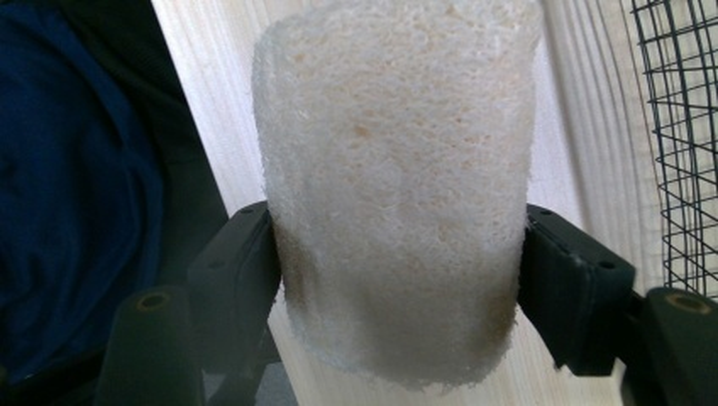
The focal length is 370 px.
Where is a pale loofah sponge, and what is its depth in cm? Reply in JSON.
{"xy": [392, 80], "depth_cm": 6.0}
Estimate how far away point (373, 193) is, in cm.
6.8
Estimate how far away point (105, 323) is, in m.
0.295
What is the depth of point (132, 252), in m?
0.290
